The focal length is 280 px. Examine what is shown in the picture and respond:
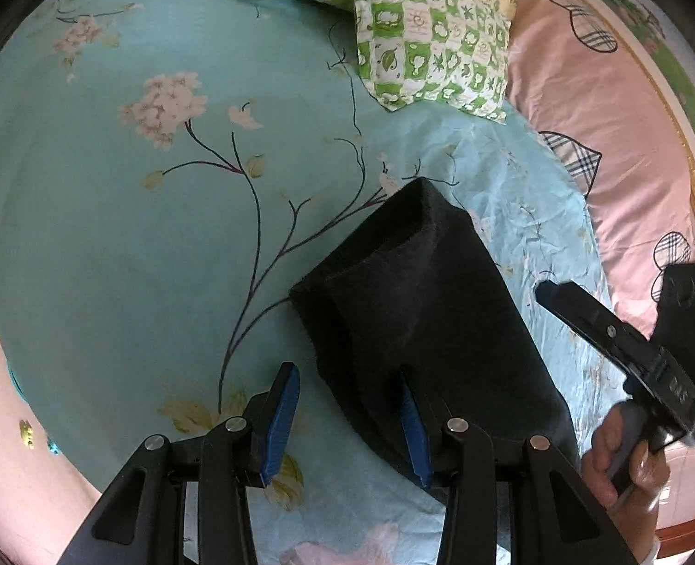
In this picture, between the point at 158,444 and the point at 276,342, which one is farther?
the point at 276,342

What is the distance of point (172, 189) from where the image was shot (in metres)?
0.119

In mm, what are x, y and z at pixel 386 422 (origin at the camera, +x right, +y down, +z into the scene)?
(18, 65, 120)

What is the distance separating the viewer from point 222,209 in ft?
0.429

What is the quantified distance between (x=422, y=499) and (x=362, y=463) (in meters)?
0.056

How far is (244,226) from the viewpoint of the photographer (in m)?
0.135

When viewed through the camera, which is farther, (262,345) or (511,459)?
(262,345)

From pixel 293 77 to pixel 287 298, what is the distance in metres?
0.191

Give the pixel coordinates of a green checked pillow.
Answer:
[436,47]

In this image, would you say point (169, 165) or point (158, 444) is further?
point (169, 165)

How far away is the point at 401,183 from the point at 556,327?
0.938ft

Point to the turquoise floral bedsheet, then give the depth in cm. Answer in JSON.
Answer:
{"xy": [122, 273], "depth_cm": 9.6}

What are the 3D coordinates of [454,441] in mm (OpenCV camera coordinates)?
(30, 44, 67)

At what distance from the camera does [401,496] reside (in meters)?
0.127

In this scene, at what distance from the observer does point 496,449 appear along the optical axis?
0.219ft

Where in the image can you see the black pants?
(427, 301)

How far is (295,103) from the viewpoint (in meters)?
0.182

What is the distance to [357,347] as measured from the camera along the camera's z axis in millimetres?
121

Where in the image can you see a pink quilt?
(598,126)

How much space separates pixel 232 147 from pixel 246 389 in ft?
0.431

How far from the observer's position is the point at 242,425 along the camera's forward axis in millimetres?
73
